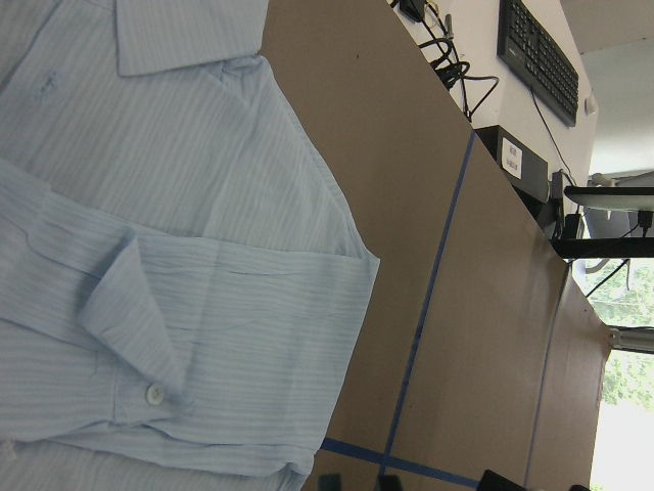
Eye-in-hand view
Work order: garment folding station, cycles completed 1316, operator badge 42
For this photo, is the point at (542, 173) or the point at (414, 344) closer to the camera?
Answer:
point at (414, 344)
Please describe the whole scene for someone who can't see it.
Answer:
A pale blue-grey striped shirt lies on a brown surface marked with dark blue lines. Beyond it is a white surface with a black keyboard, tangled black cables and other dark equipment. Bright daylight and greenery show at the right edge.
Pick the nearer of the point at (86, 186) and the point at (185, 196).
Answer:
point at (86, 186)
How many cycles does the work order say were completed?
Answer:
The work order says 1316 cycles were completed.
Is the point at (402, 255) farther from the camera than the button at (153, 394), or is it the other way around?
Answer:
point at (402, 255)
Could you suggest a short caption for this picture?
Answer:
Striped shirt on a brown tabletop
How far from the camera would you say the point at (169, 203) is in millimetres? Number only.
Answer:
295
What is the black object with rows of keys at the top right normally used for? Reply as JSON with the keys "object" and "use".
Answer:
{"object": "keyboard", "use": "typing text and commands into a computer"}
